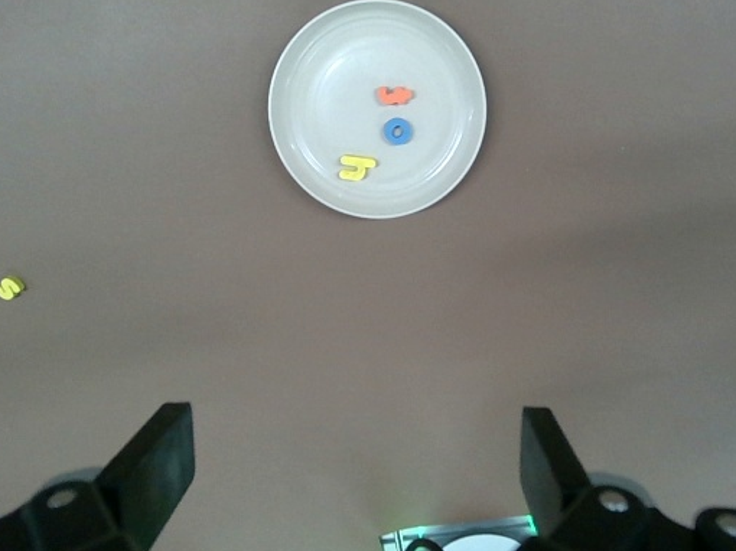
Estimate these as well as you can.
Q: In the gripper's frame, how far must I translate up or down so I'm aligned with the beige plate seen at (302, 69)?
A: 6.0 inches up.
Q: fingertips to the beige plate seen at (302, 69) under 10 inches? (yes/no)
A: No.
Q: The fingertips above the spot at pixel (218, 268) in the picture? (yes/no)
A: No.
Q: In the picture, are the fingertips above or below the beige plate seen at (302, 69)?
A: Below.
